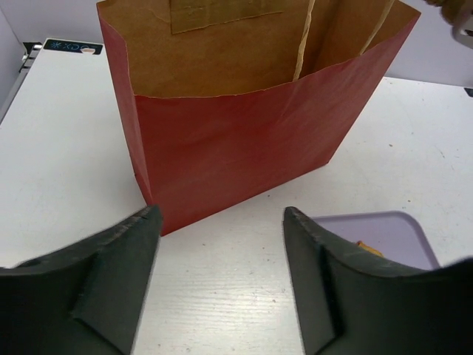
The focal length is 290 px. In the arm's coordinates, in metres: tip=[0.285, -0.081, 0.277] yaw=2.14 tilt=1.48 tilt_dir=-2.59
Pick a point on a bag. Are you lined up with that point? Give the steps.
Bag: pixel (237, 105)
Spot straight below the gripper: (192, 308)
Offset right in the image: about 0.014 m
Offset up in the image: about 0.113 m
Image right, in the arm's axes = (cos(yaw), sin(yaw)) = (cos(2.14), sin(2.14)) = (-0.539, 0.842)
Image up, in the arm's axes = (-sin(yaw), cos(yaw)) = (-0.842, -0.539)
Move = offset right * image right + offset up * image up = 0.014 * (-0.539, 0.842) + 0.113 * (-0.842, -0.539) = (-0.103, -0.049) m
Target = tip + move = (0.285, -0.081) + (-0.103, -0.049) = (0.182, -0.130) m
Length of the move = sqrt((-0.103)^2 + (-0.049)^2) = 0.114 m
Lined up (within 0.02 m)? 0.114 >= 0.02, so no
